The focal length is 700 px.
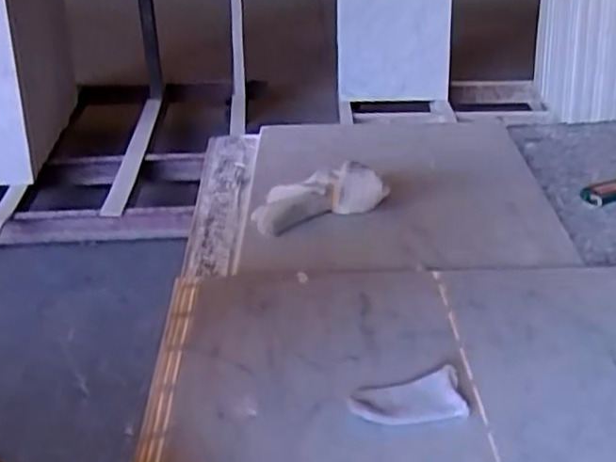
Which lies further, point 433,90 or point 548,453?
point 433,90

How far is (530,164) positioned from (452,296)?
11.95 inches

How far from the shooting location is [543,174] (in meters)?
0.778

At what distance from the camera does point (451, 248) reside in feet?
2.051

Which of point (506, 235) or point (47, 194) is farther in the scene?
point (47, 194)

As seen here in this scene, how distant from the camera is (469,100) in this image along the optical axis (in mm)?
2815

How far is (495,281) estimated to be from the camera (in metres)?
0.571

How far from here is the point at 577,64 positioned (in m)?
2.194

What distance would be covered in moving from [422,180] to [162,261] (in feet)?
4.489

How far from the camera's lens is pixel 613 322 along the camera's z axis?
20.38 inches

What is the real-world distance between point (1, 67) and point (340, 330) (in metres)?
1.775

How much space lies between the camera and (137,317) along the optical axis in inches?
76.52

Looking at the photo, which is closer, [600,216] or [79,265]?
[600,216]

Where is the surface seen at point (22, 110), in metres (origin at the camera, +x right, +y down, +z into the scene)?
(-0.835, -0.352, 2.053)

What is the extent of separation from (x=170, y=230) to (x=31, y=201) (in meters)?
0.637

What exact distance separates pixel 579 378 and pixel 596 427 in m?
0.040

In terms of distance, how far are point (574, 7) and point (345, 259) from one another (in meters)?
1.753

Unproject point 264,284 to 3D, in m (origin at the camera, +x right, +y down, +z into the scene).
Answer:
(-0.035, 0.043, 0.573)

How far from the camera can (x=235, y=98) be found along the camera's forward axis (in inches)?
110.58

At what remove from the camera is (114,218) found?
2.037 metres

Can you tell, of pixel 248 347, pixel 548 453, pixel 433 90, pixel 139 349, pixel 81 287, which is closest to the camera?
pixel 548 453

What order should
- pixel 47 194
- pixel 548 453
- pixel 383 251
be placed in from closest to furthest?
pixel 548 453, pixel 383 251, pixel 47 194

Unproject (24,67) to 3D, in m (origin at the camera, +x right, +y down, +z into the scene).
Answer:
(-0.882, -0.511, 2.184)
